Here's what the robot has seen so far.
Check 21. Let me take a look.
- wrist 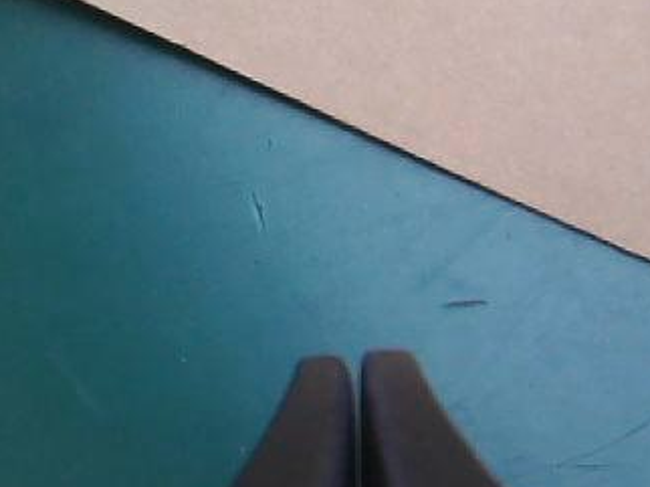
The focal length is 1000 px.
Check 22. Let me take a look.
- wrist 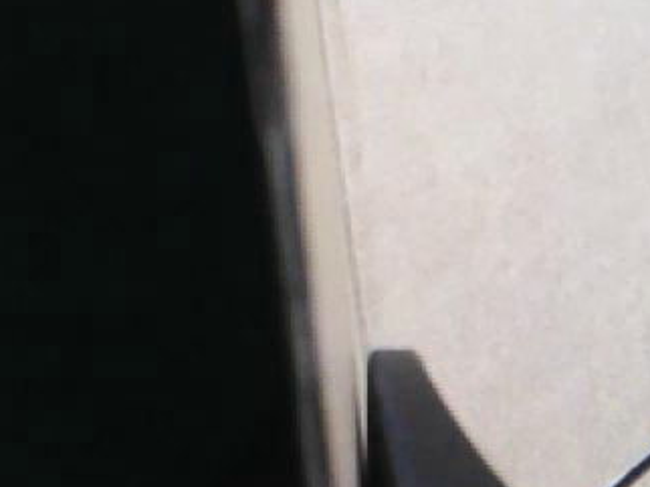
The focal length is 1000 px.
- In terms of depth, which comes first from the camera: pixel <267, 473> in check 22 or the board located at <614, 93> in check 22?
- The nearer one is pixel <267, 473> in check 22.
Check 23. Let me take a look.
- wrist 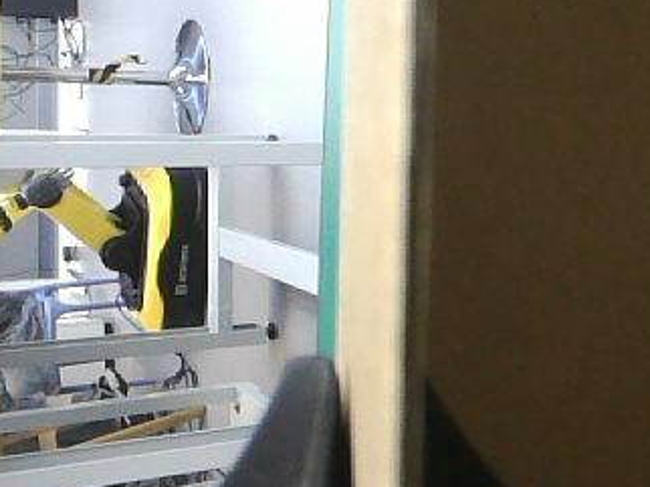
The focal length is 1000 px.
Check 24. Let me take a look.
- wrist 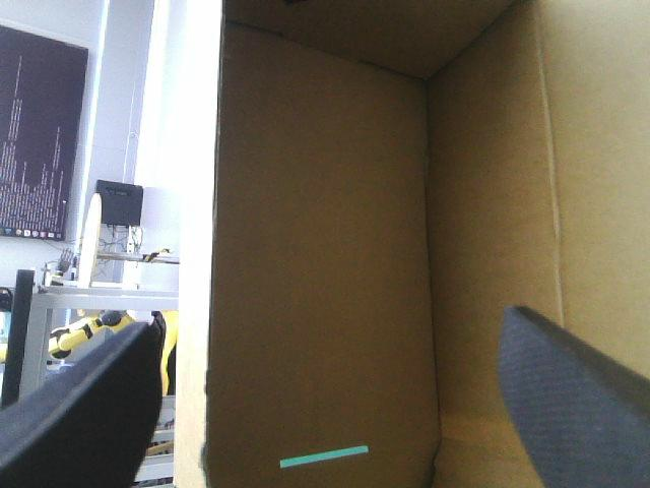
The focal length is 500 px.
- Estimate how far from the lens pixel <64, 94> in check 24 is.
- 4137 millimetres, roughly.
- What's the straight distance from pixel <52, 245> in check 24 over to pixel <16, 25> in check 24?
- I get 1740 millimetres.
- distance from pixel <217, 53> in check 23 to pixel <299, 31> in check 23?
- About 560 millimetres, straight-line.
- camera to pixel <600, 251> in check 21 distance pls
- Approximately 222 millimetres.
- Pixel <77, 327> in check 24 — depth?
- Maybe 2629 millimetres.
